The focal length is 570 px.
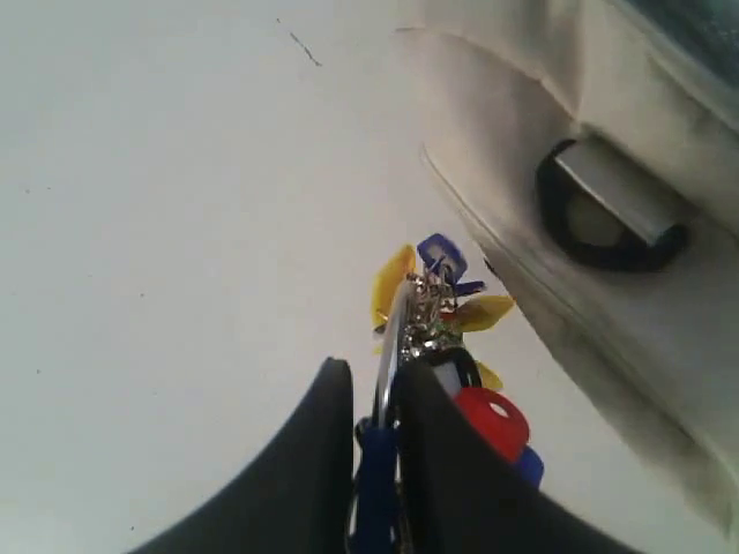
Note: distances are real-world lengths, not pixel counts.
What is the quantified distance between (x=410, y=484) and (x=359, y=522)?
0.013 m

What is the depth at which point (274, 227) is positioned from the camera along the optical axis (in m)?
0.355

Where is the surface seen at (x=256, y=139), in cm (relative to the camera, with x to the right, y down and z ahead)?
(-7.1, -7.1, 36.2)

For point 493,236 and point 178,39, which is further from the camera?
point 178,39

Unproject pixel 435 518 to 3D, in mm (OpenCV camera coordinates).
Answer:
(8, 31, 67)

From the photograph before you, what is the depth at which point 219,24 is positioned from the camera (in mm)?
374

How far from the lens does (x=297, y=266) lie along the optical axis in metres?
0.349

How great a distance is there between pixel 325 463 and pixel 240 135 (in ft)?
1.028

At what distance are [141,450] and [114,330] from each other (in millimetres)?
78

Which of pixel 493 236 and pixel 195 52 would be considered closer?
pixel 493 236

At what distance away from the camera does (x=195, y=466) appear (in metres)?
0.353

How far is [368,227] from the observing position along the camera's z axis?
34.0 centimetres

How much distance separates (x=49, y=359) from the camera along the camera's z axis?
383mm

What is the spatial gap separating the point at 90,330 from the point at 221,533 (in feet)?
1.174

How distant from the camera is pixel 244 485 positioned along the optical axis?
0.241ft

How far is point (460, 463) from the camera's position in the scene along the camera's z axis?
79mm

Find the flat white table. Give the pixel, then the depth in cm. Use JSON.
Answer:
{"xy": [174, 230], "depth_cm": 37.0}

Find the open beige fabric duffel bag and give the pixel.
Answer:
[497,128]
